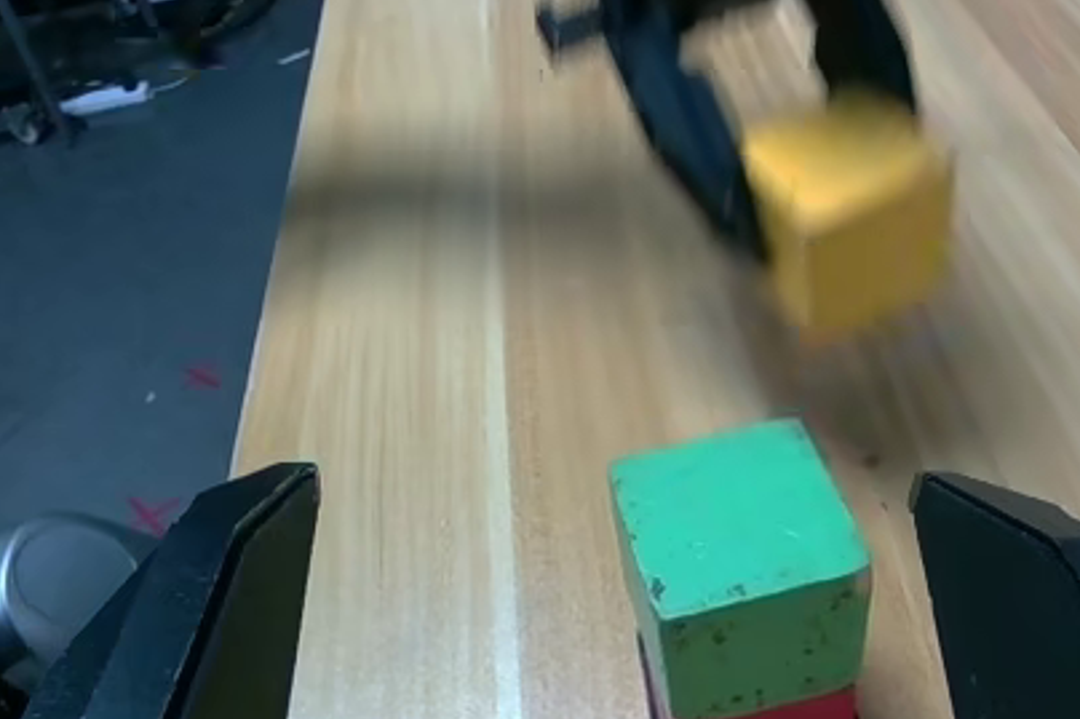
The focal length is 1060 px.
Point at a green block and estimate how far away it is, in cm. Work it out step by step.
Location: (741, 546)
Edges: (714, 435), (781, 705)
Apparent size = √((781 - 714)² + (705 - 435)²) = 278 px
Actual size ≈ 5.6 cm
Depth = focal length × actual size / apparent size = 1060 × 5.6 / 278 = 21.4 cm
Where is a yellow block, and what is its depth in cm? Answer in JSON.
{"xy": [848, 175], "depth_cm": 25.0}
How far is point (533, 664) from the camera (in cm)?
27.7
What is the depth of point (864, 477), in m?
0.301
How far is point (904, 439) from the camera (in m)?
0.308
